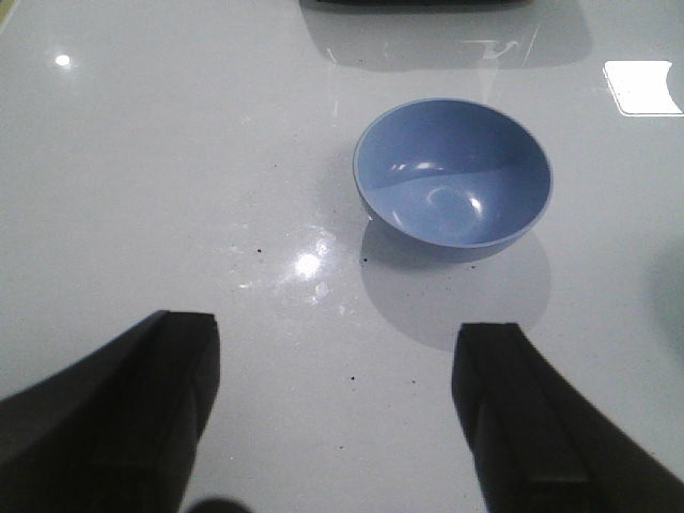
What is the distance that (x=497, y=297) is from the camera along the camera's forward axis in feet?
1.193

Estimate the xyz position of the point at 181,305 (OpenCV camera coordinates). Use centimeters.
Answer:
(-11.1, 5.0, 36.0)

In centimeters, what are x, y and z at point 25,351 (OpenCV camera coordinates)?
(-20.6, 7.7, 34.2)

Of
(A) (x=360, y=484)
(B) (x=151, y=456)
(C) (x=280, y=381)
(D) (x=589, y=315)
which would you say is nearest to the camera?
(B) (x=151, y=456)

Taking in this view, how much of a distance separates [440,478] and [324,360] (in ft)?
0.315

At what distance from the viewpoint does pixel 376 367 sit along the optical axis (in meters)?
0.335

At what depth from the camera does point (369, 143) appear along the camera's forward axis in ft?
1.243

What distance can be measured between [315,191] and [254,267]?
0.082 metres

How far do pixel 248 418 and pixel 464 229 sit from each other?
0.201 m

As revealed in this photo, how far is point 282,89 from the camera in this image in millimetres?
487

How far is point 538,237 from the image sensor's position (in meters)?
0.392

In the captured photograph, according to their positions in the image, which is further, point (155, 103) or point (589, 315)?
point (155, 103)

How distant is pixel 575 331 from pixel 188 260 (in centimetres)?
27.1

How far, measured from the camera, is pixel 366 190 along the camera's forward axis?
386 mm

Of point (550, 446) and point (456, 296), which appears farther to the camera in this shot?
point (456, 296)

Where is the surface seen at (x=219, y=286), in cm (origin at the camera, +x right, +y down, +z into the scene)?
(-8.7, 3.8, 36.8)

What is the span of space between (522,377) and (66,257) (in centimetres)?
37.2

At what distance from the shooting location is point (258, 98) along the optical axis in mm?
479

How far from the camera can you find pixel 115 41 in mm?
526

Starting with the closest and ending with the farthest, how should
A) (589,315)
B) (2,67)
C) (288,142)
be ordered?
(589,315)
(288,142)
(2,67)

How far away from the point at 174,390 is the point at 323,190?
0.336m

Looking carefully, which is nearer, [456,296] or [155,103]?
[456,296]

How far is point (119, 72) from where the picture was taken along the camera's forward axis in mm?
500
